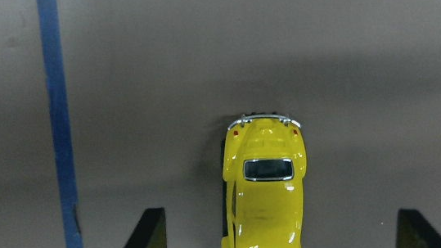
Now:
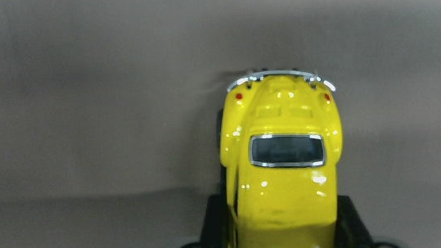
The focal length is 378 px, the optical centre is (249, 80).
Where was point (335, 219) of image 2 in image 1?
on the gripper
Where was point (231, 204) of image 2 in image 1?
on the gripper
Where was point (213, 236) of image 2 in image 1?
on the gripper
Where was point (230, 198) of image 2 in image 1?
on the gripper
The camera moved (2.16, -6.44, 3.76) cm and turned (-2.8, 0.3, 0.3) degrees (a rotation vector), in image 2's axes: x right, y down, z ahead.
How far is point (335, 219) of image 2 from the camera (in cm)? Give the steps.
Same point in image 1: it moves with the camera, so can't triangulate
Depth ~ 13.4 cm
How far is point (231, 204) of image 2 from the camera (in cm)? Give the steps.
Same point in image 1: it moves with the camera, so can't triangulate
Depth ~ 13.7 cm
